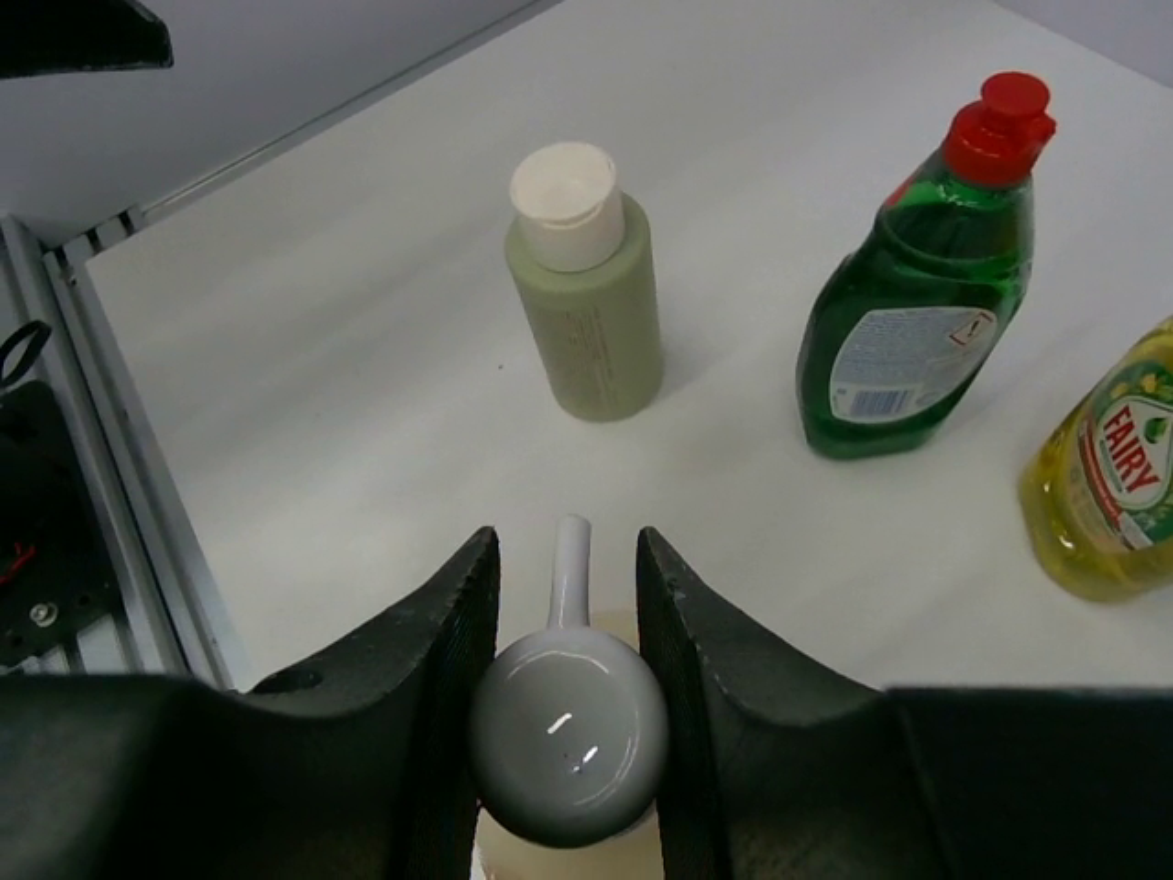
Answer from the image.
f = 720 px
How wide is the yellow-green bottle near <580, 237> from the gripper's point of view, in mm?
64 mm
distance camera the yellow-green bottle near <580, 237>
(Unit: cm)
30.4 cm
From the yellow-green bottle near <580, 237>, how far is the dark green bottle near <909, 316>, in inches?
5.5 in
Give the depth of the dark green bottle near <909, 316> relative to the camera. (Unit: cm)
29.0 cm
